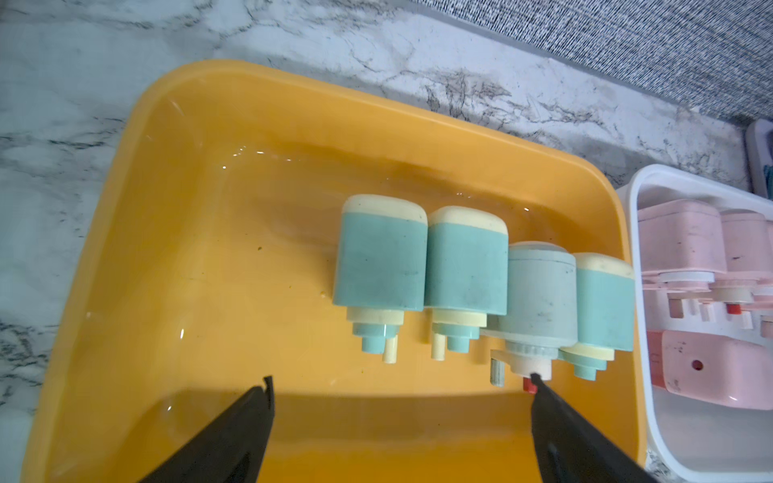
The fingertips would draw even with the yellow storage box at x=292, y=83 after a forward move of 5.2 in.
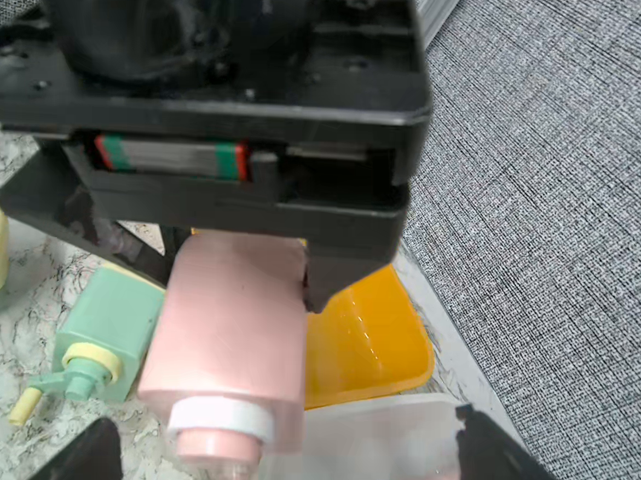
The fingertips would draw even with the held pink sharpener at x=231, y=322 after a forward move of 1.0 in.
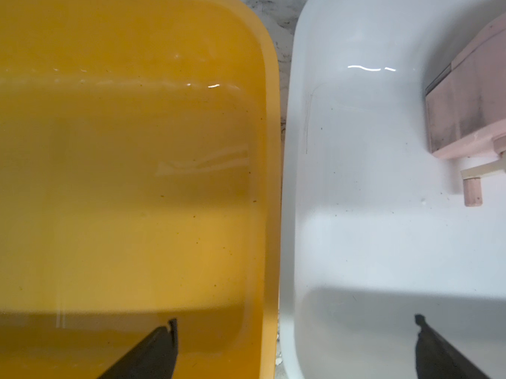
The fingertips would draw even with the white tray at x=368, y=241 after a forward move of 3.7 in.
